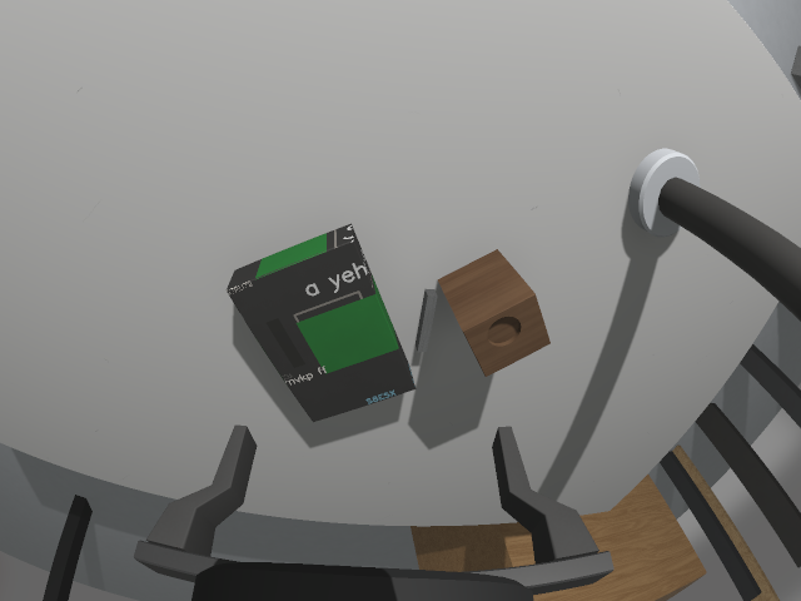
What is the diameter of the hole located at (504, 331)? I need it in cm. 2.8
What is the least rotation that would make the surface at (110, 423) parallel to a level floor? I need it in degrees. 0
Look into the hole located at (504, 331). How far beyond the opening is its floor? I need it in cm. 0.4
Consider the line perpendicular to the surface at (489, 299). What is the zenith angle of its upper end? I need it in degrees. 90
